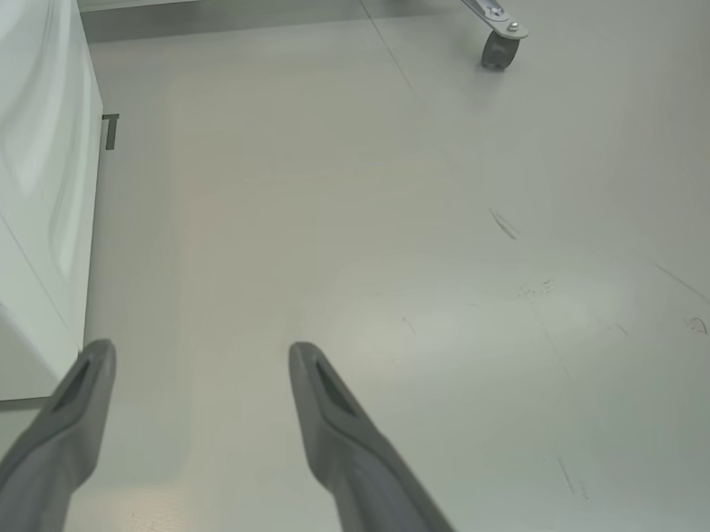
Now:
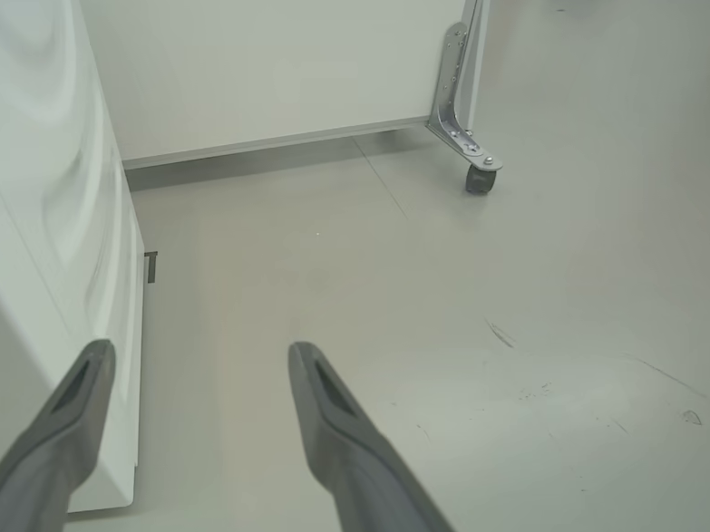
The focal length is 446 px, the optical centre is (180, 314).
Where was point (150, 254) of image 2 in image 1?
[109, 116]
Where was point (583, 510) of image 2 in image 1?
[573, 415]
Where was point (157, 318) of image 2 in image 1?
[113, 190]
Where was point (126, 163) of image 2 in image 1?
[83, 7]
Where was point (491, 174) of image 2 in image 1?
[513, 43]
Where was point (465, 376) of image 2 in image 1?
[460, 267]
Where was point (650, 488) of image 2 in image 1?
[646, 396]
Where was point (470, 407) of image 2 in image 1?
[461, 301]
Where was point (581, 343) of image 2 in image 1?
[591, 238]
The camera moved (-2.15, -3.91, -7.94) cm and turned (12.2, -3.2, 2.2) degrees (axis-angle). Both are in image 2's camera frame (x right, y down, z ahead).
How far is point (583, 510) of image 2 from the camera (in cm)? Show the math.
In image 1: (573, 415)
Lens distortion: too large to triangulate
Estimated depth: about 40.7 cm
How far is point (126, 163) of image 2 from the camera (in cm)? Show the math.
In image 1: (83, 7)
Lens distortion: too large to triangulate
Estimated depth: about 88.1 cm
